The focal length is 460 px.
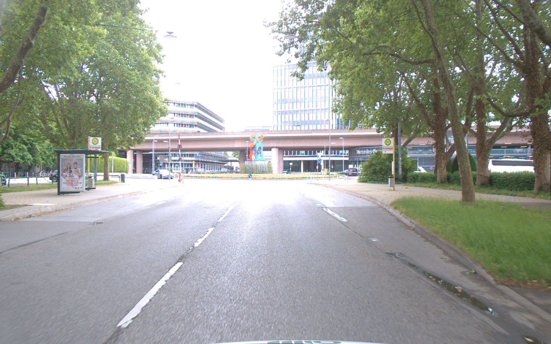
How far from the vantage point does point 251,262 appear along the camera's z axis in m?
7.74

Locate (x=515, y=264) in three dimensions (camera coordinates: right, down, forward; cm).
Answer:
(347, 134, 682)

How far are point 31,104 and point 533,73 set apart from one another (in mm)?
30602

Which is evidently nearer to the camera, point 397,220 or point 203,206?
point 397,220

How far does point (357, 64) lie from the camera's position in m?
20.7

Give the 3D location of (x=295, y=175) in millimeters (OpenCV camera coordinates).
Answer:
(2665, 1069, 79979)

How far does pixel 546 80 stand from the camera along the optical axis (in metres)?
23.5

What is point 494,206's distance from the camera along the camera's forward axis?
15.0 meters

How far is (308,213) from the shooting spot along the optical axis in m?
17.3

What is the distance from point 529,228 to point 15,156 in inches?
2711

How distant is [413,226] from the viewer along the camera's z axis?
1303 centimetres

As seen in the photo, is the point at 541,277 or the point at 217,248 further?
the point at 217,248

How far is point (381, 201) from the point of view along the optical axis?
70.5 ft

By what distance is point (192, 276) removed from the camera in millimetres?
6667

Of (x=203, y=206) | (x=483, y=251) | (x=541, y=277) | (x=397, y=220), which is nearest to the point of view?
(x=541, y=277)

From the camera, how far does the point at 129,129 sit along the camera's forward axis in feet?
148

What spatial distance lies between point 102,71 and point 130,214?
94.9 ft

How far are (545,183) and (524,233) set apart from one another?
717 inches

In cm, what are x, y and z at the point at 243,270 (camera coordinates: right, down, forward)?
(-56, 148, 712)

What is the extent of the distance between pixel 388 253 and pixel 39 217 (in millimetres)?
12455

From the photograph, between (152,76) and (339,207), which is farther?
(152,76)

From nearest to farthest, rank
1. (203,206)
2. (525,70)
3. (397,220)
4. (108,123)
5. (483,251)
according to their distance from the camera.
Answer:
(483,251), (397,220), (203,206), (525,70), (108,123)

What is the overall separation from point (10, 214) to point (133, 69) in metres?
35.0
